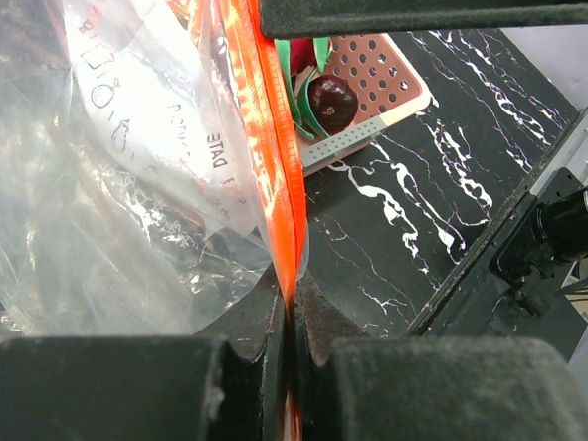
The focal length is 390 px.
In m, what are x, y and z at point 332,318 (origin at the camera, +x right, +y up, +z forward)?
(0.009, -0.023, 0.092)

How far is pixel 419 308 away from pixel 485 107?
28.1 cm

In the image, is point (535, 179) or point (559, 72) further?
point (559, 72)

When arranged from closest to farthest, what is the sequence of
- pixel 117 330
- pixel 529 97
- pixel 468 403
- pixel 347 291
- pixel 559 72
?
1. pixel 468 403
2. pixel 117 330
3. pixel 347 291
4. pixel 529 97
5. pixel 559 72

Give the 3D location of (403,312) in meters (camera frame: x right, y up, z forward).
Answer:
(0.091, -0.076, 0.324)

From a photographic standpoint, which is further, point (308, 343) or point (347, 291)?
point (347, 291)

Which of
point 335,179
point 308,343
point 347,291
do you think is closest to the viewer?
point 308,343

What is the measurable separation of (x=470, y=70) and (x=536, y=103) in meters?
0.11

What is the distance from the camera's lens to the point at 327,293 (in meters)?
0.31

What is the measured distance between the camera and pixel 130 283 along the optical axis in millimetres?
164

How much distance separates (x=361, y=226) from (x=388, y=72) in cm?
13.2

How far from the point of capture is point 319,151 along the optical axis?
250 millimetres

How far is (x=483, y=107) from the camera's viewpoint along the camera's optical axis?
1.532 ft

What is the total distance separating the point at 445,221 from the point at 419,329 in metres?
0.11

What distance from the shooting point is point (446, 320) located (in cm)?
33.7

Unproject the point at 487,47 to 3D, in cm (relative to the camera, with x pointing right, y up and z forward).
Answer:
(25.9, 23.2, 51.9)

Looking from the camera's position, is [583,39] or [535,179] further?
[583,39]

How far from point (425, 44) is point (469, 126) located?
0.12 metres

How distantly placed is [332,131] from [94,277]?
0.23 meters

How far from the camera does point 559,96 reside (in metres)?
0.54

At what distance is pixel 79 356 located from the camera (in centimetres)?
3.3

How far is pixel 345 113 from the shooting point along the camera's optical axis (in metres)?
0.33

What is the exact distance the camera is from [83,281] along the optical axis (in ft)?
0.54
